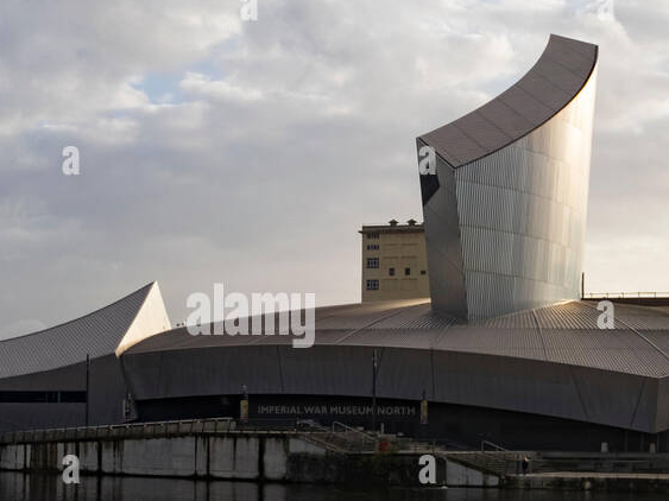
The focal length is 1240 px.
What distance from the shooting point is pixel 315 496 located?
59.1 m

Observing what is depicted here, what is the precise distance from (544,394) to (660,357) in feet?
24.4

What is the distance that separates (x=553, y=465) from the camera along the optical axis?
71641 mm

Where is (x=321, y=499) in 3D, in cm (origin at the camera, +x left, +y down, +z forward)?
(60, 1167, 5745)

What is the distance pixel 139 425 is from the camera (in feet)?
254

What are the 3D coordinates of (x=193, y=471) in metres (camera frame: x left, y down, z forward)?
(8.53, 13.39, 73.77)

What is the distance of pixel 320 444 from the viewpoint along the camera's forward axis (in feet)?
227

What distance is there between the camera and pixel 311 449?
6925cm

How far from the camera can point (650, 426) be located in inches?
3073

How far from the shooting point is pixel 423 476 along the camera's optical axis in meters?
65.1

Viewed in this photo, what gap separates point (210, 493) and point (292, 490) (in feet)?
15.7

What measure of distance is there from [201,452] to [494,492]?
20.0 m

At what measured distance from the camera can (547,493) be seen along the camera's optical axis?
6103 centimetres

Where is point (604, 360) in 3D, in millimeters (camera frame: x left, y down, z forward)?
(-16853, 6962, 78701)

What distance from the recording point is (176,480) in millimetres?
72975
